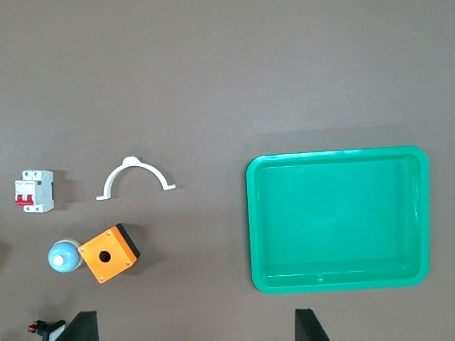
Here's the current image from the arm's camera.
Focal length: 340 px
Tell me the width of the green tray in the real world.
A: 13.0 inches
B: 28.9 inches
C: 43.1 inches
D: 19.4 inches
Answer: A
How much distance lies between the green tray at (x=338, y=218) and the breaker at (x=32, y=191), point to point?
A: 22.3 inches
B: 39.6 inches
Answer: A
